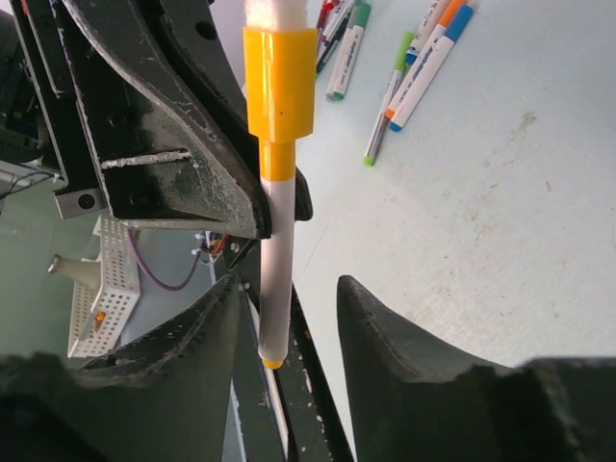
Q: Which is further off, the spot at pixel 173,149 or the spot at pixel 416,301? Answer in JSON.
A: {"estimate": "spot at pixel 416,301"}
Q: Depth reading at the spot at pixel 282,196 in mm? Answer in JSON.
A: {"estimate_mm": 104}
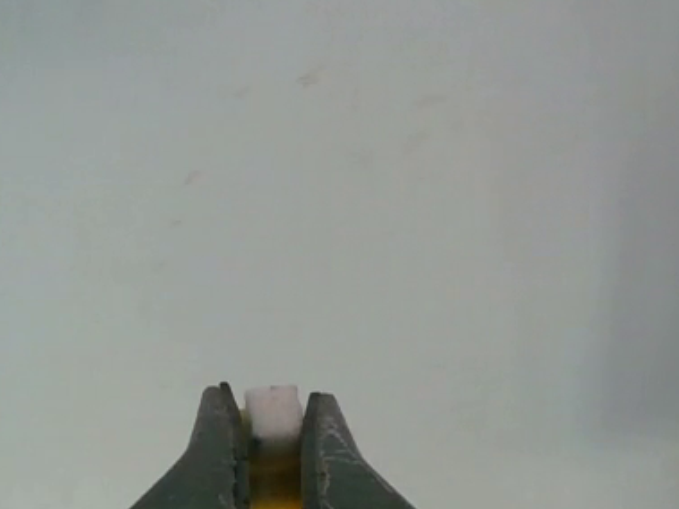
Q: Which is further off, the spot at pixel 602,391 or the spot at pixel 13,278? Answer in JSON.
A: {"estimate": "spot at pixel 602,391"}
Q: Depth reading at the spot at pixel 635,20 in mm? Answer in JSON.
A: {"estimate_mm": 385}
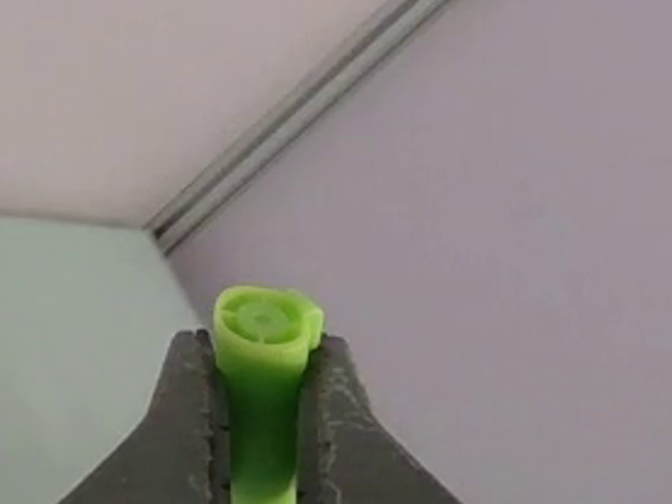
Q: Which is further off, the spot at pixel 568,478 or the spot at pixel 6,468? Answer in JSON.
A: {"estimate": "spot at pixel 568,478"}
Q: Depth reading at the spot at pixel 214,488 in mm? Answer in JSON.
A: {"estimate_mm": 94}
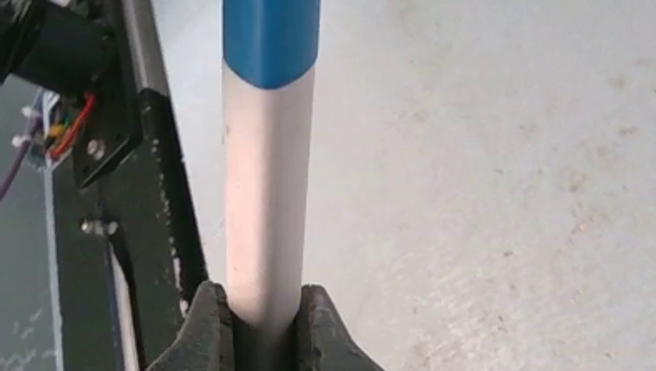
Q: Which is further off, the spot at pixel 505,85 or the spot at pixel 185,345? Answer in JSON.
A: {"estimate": "spot at pixel 505,85"}
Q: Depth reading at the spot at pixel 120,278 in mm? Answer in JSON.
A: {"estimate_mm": 449}
